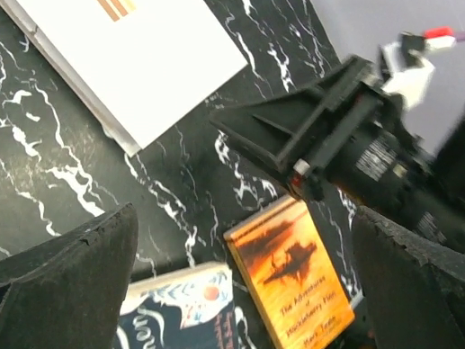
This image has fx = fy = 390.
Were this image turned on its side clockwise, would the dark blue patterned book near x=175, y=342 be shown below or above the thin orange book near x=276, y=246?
Above
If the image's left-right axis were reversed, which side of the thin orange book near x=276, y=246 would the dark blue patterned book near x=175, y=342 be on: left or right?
Right
